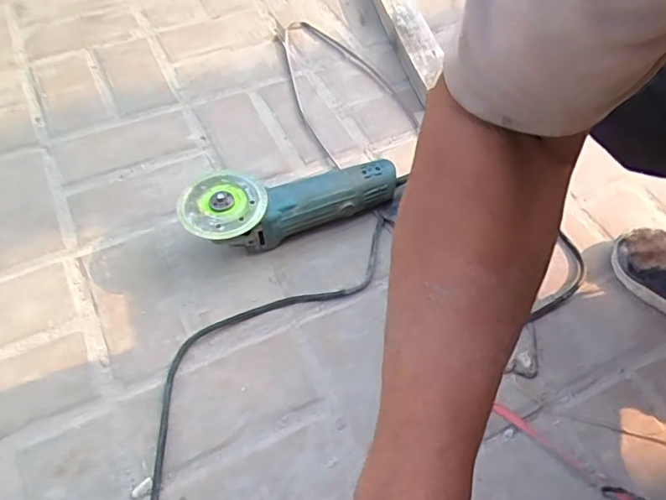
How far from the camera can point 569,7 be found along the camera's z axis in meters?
0.217

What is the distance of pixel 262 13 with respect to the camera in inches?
39.41

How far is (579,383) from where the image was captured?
1.958 feet

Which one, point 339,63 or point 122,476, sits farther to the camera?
point 339,63

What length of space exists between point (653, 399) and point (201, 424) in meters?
0.493

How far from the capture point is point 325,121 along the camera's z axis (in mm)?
813

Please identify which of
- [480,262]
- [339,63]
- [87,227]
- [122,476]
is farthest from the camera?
[339,63]

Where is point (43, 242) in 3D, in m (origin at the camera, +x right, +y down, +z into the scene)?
(-0.376, -0.010, 0.692)

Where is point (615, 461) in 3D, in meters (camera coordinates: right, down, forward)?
(0.291, 0.219, 0.551)

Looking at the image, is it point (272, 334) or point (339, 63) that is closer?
point (272, 334)

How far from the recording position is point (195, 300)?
64.2 centimetres

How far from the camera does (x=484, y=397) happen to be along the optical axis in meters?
0.274

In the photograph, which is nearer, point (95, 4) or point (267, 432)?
point (267, 432)

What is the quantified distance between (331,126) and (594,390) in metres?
0.501

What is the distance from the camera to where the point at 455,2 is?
3.396ft

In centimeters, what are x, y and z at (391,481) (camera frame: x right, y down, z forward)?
(3.0, 12.0, 27.5)

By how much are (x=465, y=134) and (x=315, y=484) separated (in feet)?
1.298

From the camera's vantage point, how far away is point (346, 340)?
618 mm

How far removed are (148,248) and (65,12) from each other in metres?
0.601

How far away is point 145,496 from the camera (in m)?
0.522

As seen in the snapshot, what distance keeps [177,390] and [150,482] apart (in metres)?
0.094

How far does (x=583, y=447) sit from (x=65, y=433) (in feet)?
1.771

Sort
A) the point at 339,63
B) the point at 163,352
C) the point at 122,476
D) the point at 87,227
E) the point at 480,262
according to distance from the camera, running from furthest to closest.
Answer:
the point at 339,63 > the point at 87,227 > the point at 163,352 > the point at 122,476 > the point at 480,262
